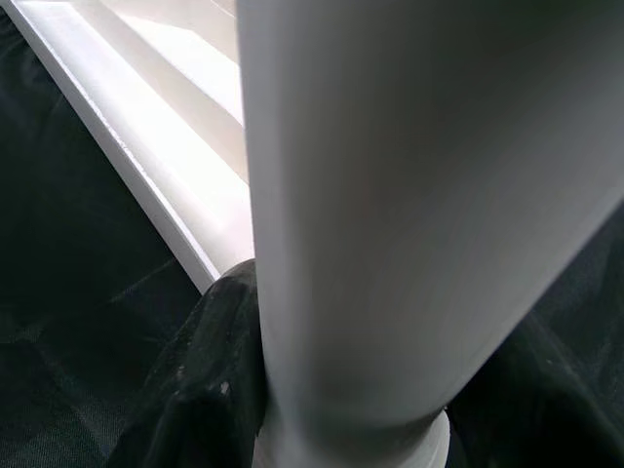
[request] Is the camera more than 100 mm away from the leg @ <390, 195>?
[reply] nope
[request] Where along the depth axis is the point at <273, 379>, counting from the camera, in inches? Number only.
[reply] 2.6
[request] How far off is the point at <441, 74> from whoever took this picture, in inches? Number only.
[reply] 1.7
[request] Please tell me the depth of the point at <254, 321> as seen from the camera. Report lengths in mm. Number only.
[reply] 64
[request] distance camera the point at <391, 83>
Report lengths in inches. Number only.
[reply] 1.8
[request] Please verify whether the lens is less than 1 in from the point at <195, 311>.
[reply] nope
